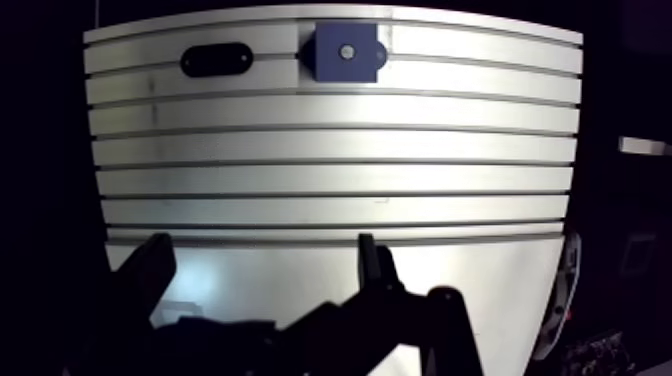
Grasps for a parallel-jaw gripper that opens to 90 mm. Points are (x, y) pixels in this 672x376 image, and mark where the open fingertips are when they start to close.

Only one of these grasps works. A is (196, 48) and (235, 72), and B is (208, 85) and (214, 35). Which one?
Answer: B

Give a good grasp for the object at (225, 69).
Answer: [[215, 36], [215, 84]]

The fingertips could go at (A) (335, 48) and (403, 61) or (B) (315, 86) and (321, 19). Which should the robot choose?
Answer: B

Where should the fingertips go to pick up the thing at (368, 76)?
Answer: [[309, 53], [380, 53]]

